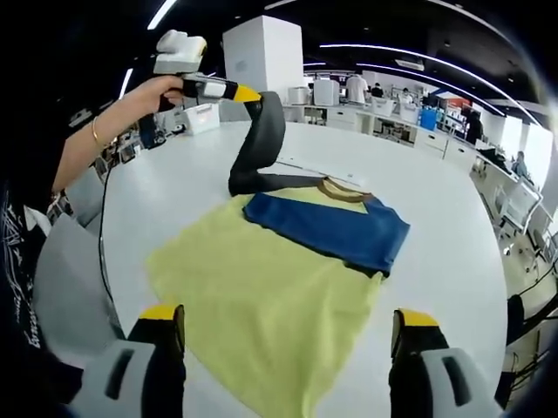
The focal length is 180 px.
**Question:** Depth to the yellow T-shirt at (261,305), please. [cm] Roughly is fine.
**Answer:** The camera is 21cm from the yellow T-shirt at (261,305).

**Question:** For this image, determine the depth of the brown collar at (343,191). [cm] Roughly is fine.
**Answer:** Roughly 40cm from the viewpoint.

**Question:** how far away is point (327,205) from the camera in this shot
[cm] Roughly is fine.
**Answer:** It's roughly 36cm from the lens.

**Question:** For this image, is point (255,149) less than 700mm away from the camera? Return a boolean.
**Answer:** true

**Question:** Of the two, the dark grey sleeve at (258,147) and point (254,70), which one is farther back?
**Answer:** point (254,70)

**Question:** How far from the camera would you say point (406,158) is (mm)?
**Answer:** The camera is 588mm from point (406,158).

